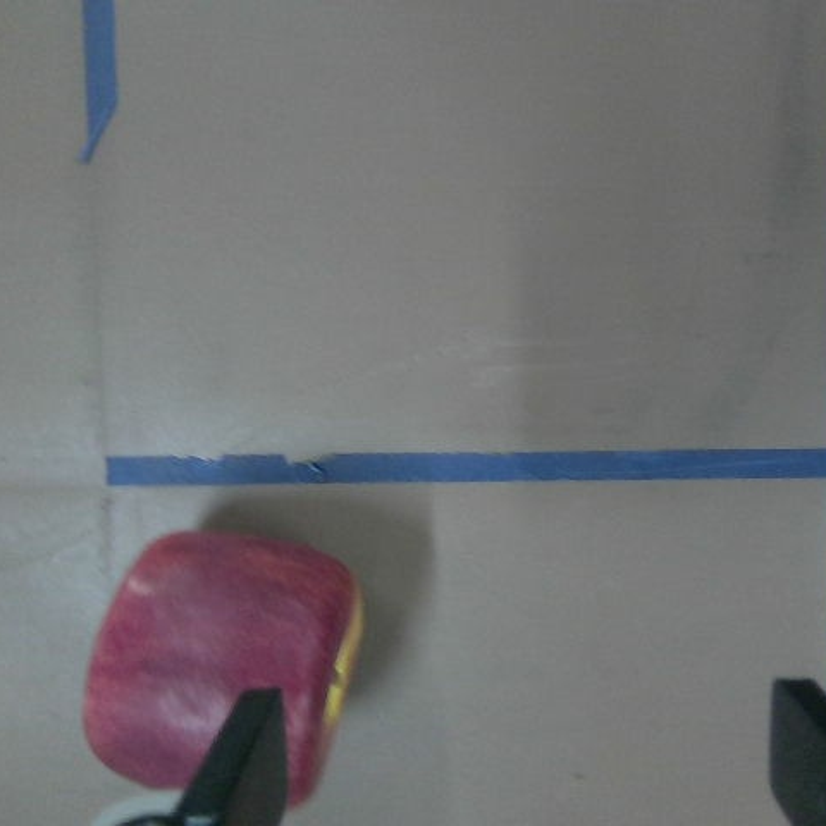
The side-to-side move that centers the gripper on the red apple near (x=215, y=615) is 0.081 m to the left.
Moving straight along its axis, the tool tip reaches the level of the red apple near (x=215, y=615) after 0.063 m.
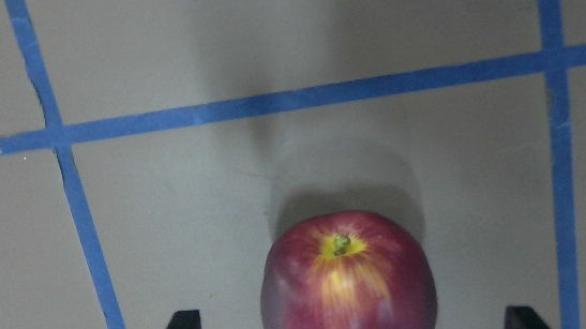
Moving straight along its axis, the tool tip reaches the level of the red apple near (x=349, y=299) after 0.041 m.
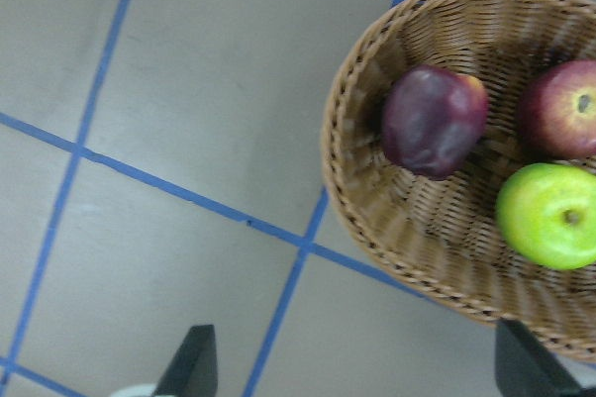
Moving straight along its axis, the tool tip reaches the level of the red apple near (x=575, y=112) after 0.165 m.
